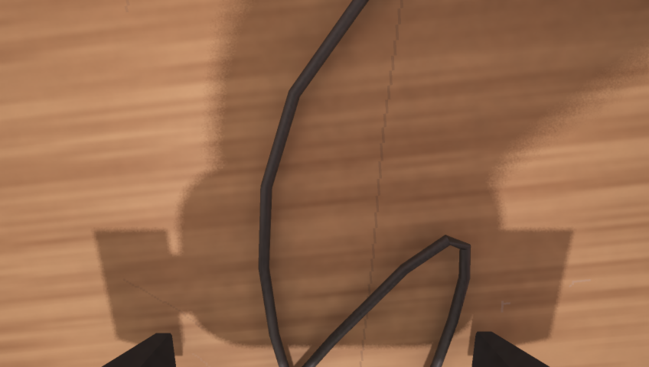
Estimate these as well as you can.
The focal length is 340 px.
Input: Along the viewing direction, how far away is the spot at 21,13? (Unit: centimetres)
Output: Estimated at 8.5 centimeters.
Input: The spot at 298,53 is how far from the camera? (Unit: centimetres)
Output: That's 8.8 centimeters.
Input: I need the actual distance from the spot at 298,53 to the spot at 171,142, not the on-screen one. (Unit: centimetres)
Output: Estimated: 4.2 centimeters.
